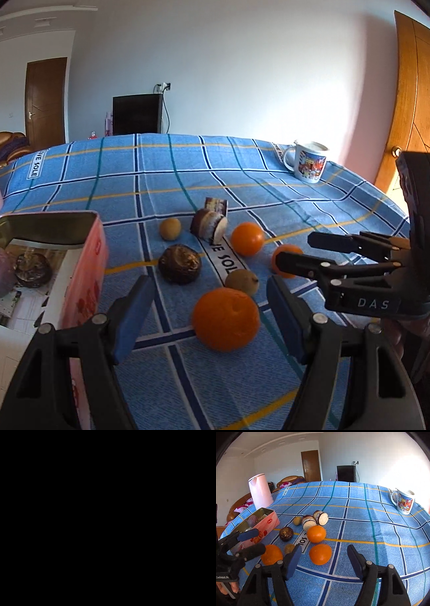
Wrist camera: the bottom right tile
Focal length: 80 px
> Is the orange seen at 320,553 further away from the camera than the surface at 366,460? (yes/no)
no
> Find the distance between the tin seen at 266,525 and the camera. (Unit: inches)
Looks like 7.8 in.
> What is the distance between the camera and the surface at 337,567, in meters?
It's roughly 0.122 m from the lens.
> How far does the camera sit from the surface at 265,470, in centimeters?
Approximately 266.3 cm.
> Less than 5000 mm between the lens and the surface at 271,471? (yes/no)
yes
